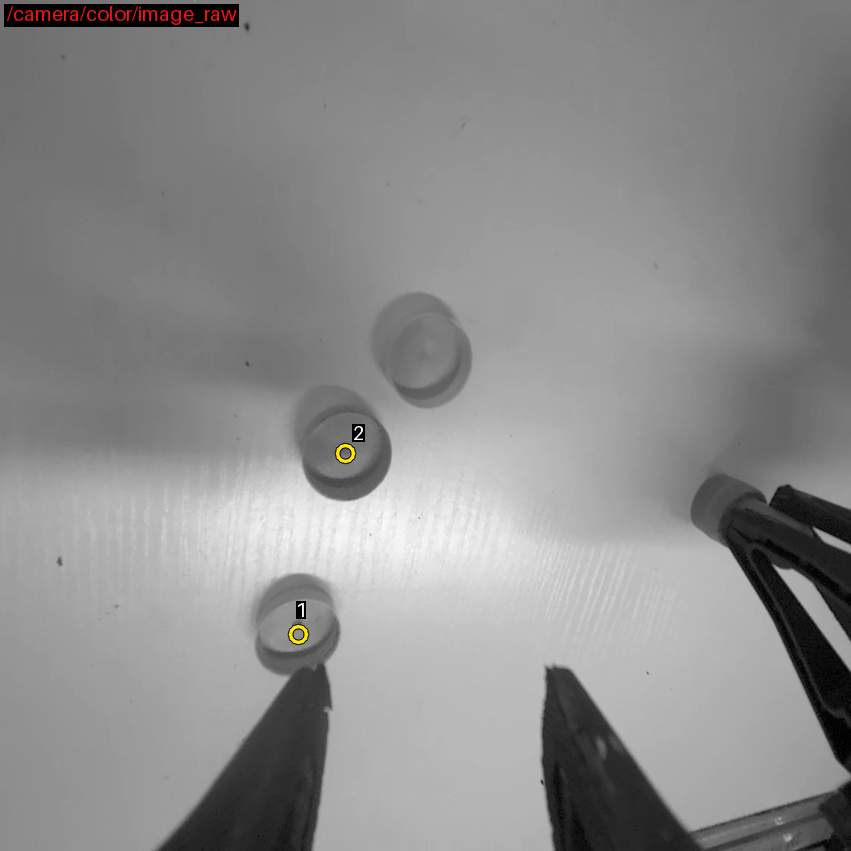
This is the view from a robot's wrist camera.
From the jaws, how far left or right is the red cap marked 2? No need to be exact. Just about 3 centimetres to the left.
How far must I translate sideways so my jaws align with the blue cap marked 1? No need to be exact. 4 centimetres to the left, roughly.
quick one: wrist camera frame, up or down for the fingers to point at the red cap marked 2 It's up.
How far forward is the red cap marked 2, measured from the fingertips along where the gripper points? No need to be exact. Roughly 6 centimetres.
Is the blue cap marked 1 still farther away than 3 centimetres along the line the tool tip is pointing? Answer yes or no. Yes.
